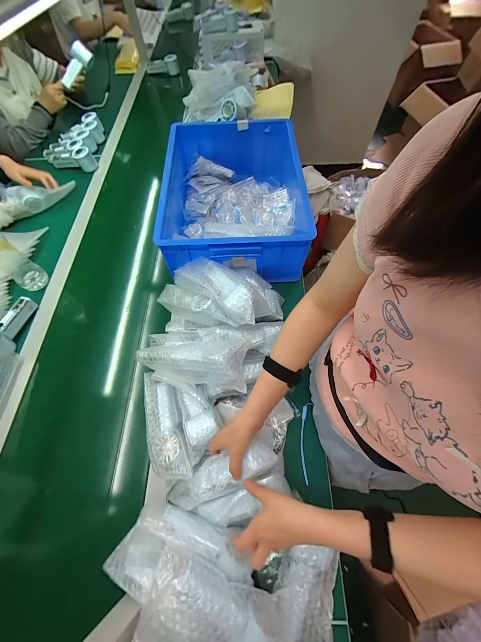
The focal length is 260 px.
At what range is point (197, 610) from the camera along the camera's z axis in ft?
1.07

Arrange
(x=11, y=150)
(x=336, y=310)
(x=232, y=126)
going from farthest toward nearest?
1. (x=11, y=150)
2. (x=232, y=126)
3. (x=336, y=310)

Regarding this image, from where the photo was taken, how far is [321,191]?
100.6 cm

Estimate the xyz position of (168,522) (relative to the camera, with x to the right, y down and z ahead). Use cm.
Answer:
(-10.8, 30.3, 39.2)

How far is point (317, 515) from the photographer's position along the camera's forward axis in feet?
1.10

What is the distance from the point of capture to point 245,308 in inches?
18.72

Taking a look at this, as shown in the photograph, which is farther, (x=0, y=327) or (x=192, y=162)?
(x=192, y=162)

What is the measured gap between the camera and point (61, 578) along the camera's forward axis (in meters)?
0.58

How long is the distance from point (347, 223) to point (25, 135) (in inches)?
54.23

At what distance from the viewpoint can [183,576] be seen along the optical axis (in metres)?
0.34

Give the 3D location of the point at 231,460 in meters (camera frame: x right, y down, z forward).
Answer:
(-0.015, 0.223, 0.417)

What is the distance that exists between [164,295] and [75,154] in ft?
2.27

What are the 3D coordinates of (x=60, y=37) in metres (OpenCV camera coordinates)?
(-0.938, -1.480, 1.359)

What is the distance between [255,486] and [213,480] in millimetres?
74

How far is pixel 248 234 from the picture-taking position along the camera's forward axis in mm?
624

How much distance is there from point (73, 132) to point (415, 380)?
1.27 m

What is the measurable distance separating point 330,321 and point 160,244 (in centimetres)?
37.3

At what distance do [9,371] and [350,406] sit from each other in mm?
694

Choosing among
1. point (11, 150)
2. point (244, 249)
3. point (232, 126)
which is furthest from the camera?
point (11, 150)

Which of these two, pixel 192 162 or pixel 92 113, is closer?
pixel 192 162

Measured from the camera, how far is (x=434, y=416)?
204mm

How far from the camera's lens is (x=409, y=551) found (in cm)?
28.2
